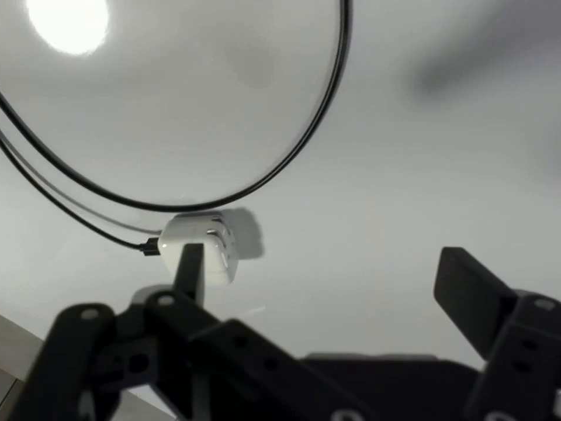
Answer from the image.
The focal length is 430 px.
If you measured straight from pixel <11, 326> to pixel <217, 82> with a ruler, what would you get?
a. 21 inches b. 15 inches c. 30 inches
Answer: b
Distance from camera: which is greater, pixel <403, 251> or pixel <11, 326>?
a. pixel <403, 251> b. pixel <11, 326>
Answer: b
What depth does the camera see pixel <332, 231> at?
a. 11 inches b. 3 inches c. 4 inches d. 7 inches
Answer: a
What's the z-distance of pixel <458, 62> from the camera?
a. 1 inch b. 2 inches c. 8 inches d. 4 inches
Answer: c
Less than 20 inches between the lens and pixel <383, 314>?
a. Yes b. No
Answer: a
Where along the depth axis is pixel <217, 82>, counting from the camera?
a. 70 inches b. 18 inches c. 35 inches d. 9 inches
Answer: d
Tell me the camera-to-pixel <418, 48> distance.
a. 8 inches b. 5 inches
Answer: a
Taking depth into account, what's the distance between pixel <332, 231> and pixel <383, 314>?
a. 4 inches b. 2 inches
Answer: a
